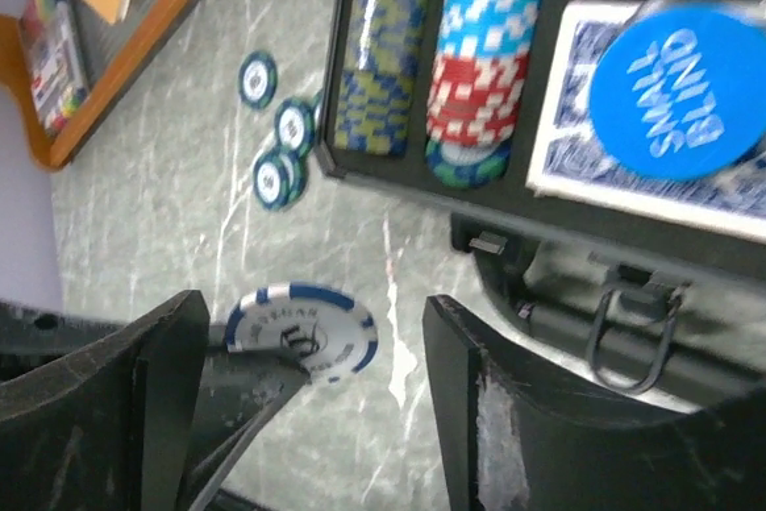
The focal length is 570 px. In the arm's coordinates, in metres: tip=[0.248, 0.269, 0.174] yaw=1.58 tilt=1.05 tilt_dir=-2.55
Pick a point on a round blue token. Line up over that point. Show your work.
Round blue token: at (689, 75)
Going straight down, the gripper lands at: (525, 269)
Error right in the picture ≈ 0.066 m
Error up in the picture ≈ 0.063 m
Picture right, in the arm's axes = (cos(yaw), sin(yaw)) = (cos(1.58), sin(1.58)) = (-0.009, 1.000)
Picture up, in the arm's axes = (-sin(yaw), cos(yaw)) = (-1.000, -0.009)
Move = error right × picture right + error up × picture up = 0.066 × (-0.009, 1.000) + 0.063 × (-1.000, -0.009) = (-0.064, 0.065) m
Goal = tip + move = (0.248, 0.269) + (-0.064, 0.065) = (0.184, 0.334) m
Distance to move = √((-0.064)² + 0.065²) = 0.091 m
Lined up to begin with (within 0.02 m)? 0.091 ≥ 0.02, so no
